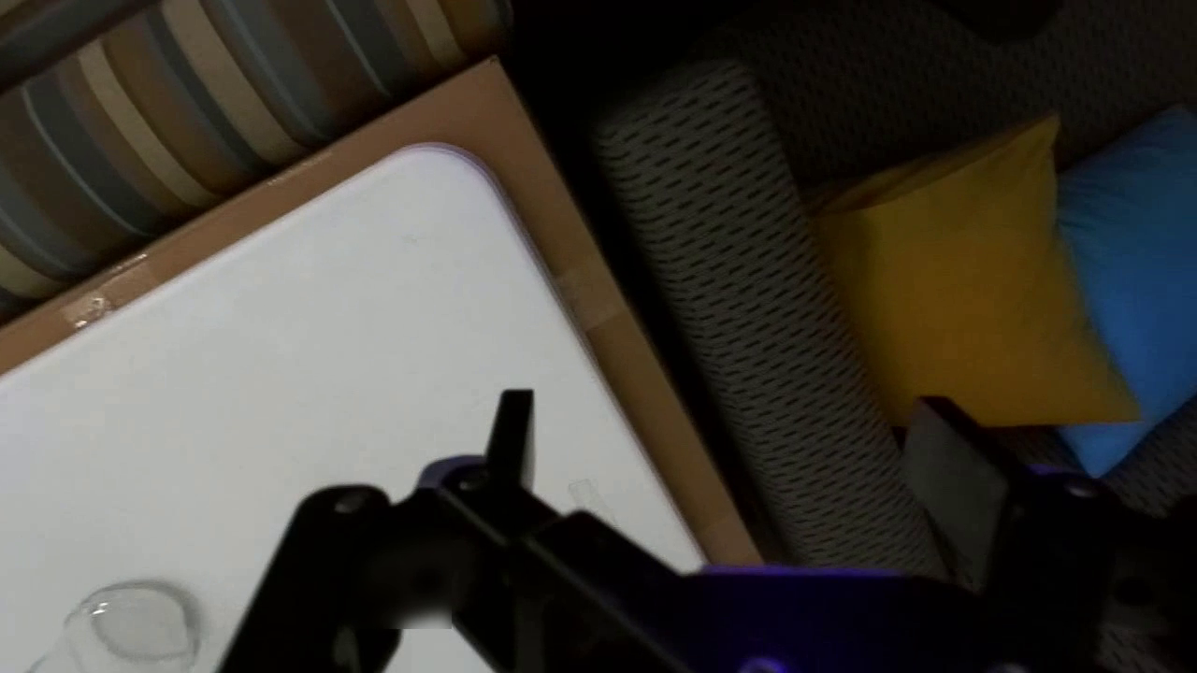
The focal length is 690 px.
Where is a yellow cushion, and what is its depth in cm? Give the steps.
Pixel: (954, 274)
Edges: (933, 156), (1006, 425)
Span in pixels = √((1006 - 933)² + (425 - 156)²) = 279 px
Actual span ≈ 25.9 cm
Distance from the camera = focal length · actual span / span in pixels = 690 · 25.9 / 279 = 64.1 cm
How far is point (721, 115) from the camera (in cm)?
50.3
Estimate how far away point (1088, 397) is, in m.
0.617
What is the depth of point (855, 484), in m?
0.605
